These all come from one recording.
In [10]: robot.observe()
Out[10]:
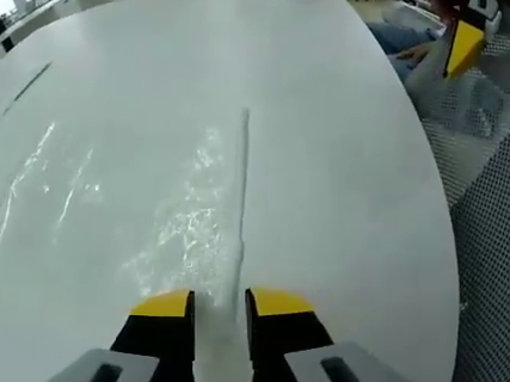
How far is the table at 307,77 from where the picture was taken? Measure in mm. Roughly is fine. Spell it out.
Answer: two hundred thirty-eight millimetres
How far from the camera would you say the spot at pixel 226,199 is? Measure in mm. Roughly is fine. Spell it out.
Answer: one hundred sixty-four millimetres
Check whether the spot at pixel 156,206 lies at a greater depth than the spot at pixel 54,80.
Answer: no
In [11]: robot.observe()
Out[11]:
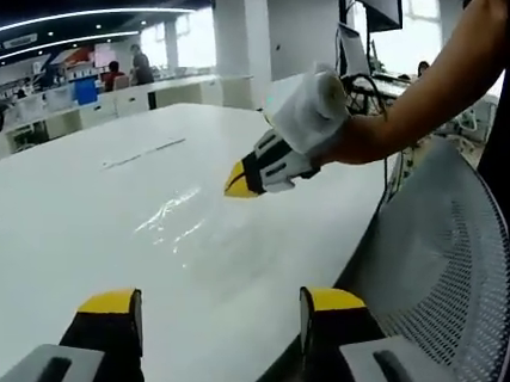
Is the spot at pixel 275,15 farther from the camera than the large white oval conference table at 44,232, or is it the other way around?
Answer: the spot at pixel 275,15
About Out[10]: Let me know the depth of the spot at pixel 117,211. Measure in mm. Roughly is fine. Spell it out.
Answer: one hundred fifty-nine millimetres
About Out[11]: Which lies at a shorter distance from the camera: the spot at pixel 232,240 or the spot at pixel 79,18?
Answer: the spot at pixel 232,240
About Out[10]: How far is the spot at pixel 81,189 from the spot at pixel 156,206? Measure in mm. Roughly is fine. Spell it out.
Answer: seventy-three millimetres
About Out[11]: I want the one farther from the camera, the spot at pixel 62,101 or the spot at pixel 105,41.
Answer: the spot at pixel 105,41
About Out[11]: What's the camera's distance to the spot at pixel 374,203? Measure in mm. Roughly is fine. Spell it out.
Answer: four hundred twenty-three millimetres
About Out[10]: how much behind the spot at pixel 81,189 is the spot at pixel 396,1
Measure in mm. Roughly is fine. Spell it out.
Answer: two thousand six hundred thirty-one millimetres
